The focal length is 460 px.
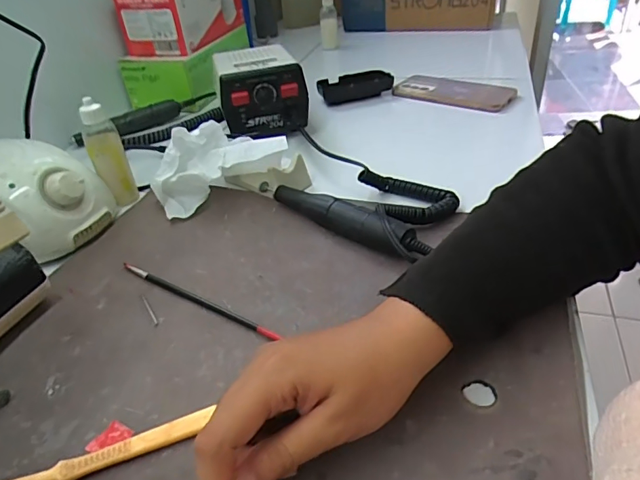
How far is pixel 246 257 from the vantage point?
38.3cm

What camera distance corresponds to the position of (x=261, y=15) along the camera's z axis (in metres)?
0.987

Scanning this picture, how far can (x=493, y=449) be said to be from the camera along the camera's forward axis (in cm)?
24.0

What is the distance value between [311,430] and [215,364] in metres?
0.106

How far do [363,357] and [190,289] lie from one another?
0.180m

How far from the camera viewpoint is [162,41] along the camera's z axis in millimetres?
640

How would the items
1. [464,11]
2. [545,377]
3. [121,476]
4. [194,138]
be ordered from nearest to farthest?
[121,476] < [545,377] < [194,138] < [464,11]

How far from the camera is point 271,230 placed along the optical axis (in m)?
0.416

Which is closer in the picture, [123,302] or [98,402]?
[98,402]

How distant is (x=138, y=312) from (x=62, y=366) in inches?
2.33

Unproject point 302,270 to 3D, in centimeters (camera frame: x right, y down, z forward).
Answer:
(-1.4, 2.4, 36.7)

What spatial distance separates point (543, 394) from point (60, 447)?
0.891 ft

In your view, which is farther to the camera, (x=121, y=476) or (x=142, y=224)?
(x=142, y=224)

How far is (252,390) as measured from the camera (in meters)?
0.204

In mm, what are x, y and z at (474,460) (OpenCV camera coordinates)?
(79, 112, 236)

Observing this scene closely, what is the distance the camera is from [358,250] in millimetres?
382

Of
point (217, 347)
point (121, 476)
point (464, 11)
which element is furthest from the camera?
point (464, 11)

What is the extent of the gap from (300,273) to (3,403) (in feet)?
0.684

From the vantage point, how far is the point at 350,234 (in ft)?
1.274

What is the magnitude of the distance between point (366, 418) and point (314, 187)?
30.0cm

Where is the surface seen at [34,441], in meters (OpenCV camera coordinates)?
(-0.160, 0.114, 0.261)

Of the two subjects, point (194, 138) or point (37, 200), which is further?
point (194, 138)

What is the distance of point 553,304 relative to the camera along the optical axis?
296mm
